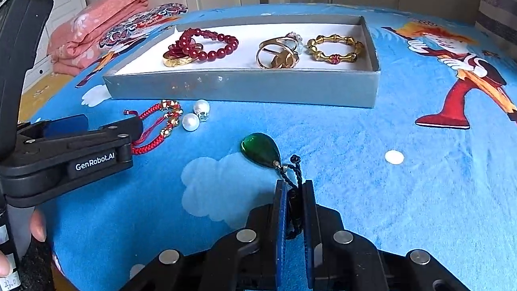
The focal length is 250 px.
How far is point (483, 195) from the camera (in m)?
0.12
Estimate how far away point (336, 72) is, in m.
0.17
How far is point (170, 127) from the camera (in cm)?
18.5
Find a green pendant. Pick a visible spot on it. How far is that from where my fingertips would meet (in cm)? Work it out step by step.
Where the fingertips would meet: pixel (295, 196), depth ~ 12.9 cm
Green pendant: pixel (259, 148), depth ~ 15.5 cm
Forward = object depth - fingertip depth = 15.5 - 12.9 = 2.6 cm
Right of the fingertips ~ -2.3 cm
Down from the fingertips ~ -2.4 cm
Total distance = sqrt(forward**2 + right**2 + down**2) = sqrt(2.6**2 + (-2.3)**2 + (-2.4)**2) = 4.2 cm
